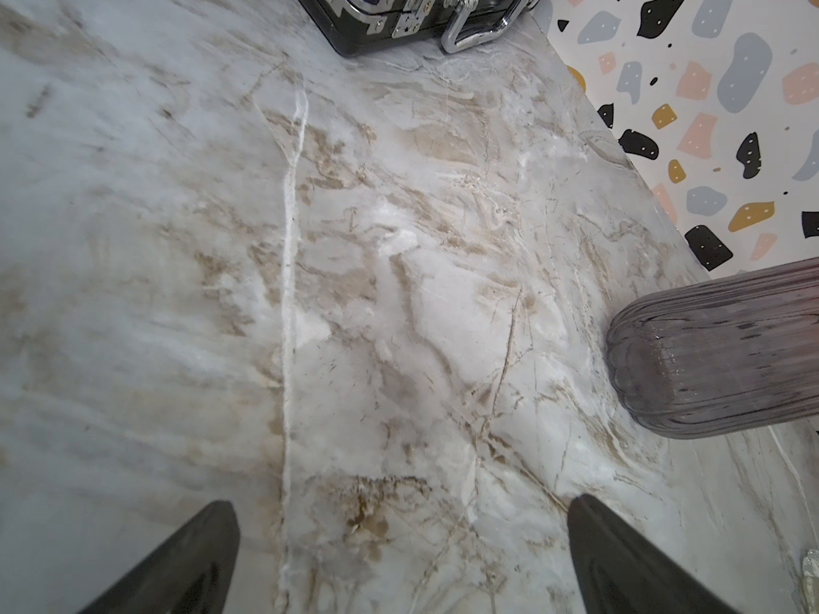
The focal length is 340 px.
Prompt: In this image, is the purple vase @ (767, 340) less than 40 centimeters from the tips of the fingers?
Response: Yep.

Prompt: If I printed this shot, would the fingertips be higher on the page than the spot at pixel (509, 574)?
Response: Yep.

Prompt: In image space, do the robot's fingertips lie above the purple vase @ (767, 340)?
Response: Nope.

